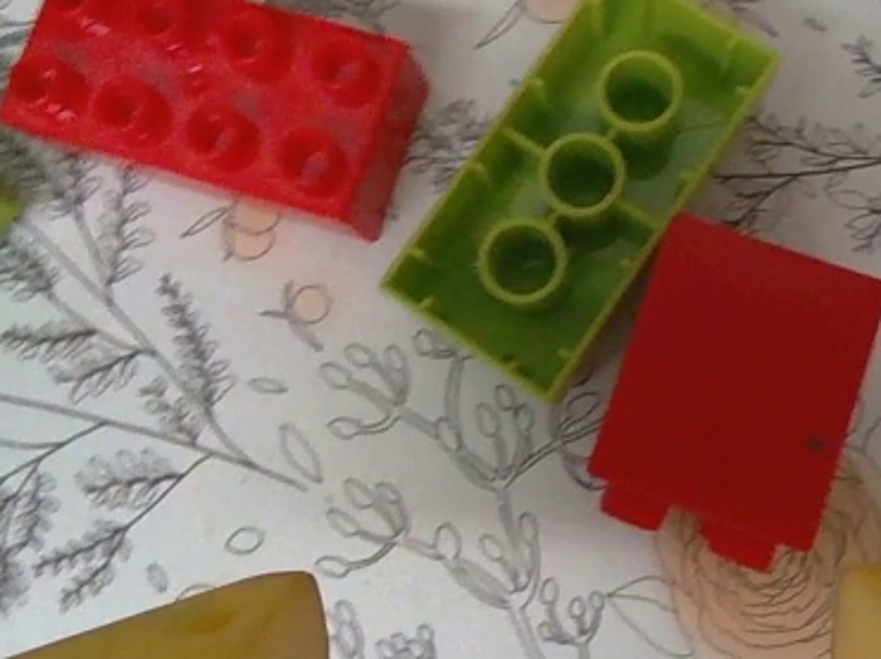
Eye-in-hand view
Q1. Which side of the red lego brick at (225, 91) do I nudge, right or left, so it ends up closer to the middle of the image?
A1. left

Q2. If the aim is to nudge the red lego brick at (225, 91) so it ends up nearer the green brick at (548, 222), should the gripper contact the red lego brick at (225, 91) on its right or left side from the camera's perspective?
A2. left

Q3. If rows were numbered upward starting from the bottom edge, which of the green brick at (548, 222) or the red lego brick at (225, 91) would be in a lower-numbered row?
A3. the green brick

